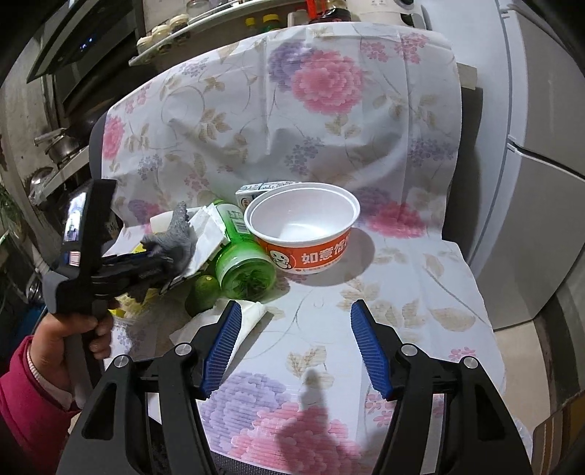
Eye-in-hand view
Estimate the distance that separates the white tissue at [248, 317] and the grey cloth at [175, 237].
roughly 5.6 in
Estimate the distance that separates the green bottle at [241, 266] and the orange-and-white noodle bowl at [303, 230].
roughly 5.9 in
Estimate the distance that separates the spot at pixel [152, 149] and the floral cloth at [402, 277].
roughly 18.8 in
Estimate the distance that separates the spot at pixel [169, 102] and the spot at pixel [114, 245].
roughly 15.4 in
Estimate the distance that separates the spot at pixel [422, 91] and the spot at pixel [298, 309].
roughly 13.5 in
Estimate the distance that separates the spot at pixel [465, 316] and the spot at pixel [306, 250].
roughly 7.7 in
